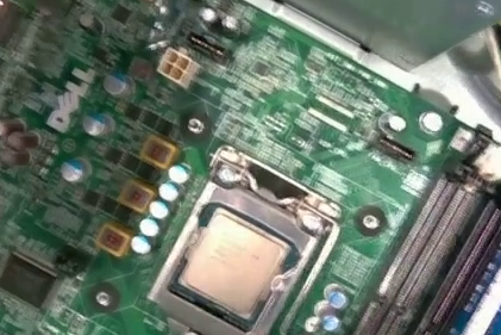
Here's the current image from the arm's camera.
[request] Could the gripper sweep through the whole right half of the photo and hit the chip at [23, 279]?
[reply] no
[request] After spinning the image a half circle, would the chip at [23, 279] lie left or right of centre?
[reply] right
